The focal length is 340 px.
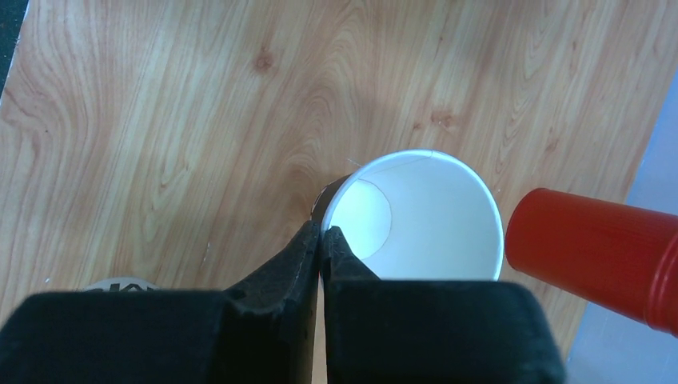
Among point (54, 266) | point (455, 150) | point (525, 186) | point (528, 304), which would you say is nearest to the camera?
point (528, 304)

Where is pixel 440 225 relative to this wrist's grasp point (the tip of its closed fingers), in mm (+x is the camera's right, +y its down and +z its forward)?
(60, 0, 27)

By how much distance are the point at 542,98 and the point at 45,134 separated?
17.07 inches

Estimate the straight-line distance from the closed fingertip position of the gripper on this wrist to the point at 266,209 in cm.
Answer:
10.6

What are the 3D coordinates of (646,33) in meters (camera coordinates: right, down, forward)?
(0.413, -0.208, 0.452)

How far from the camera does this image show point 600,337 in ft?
1.694

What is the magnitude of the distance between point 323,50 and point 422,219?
140 millimetres

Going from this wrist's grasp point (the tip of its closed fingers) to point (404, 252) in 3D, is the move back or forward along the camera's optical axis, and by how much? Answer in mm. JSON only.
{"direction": "forward", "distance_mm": 42}

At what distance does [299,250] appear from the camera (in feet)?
0.354

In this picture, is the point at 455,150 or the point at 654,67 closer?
the point at 455,150

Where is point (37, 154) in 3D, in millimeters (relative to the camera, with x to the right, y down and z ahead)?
(-156, -18, 178)

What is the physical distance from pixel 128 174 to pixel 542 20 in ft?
1.317

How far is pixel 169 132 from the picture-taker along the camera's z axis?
0.674 ft

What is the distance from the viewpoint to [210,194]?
22.5cm

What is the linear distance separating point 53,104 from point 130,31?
5.6 cm

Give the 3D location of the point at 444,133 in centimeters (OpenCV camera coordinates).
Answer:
(10.0, -5.2, 31.4)

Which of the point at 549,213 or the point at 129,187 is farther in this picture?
the point at 549,213

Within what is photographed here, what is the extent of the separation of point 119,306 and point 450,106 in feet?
1.041

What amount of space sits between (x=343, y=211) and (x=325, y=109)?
0.313 ft

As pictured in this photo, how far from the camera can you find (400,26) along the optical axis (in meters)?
0.269

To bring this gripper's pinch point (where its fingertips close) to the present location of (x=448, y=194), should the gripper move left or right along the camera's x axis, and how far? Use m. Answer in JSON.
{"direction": "right", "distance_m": 0.060}

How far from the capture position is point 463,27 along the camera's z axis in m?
0.300

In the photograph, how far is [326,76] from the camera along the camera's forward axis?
0.811ft

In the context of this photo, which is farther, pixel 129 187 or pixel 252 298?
pixel 129 187

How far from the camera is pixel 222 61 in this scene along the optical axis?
212 millimetres

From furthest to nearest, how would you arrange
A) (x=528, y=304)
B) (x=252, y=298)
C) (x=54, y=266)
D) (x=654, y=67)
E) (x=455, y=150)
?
(x=654, y=67)
(x=455, y=150)
(x=54, y=266)
(x=252, y=298)
(x=528, y=304)

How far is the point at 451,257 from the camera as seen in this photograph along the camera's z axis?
0.562ft
